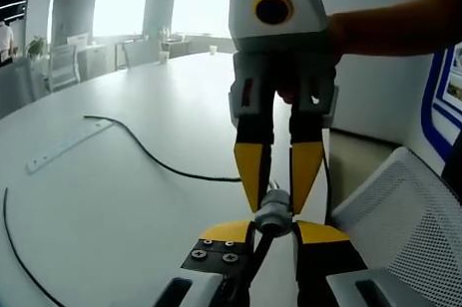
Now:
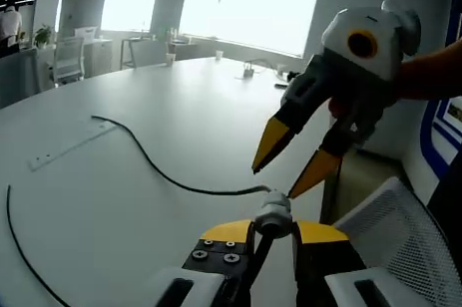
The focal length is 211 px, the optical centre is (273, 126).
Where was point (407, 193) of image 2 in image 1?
[418, 163]
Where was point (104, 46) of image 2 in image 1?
[97, 51]
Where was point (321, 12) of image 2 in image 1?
hidden
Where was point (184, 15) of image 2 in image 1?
[175, 13]
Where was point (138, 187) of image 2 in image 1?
[136, 181]
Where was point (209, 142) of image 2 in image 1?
[207, 131]
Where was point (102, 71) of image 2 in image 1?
[96, 75]
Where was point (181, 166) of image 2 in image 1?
[180, 157]
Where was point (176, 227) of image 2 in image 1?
[177, 218]
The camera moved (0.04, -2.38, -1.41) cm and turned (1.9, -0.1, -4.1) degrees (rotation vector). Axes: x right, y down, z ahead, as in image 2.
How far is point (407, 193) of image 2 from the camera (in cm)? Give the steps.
In image 1: (418, 163)
Lens distortion: too large to triangulate
Depth by eye ≈ 23.6 cm
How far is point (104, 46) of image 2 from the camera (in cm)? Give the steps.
In image 1: (97, 51)
Lens distortion: too large to triangulate
Depth by eye ≈ 247.0 cm
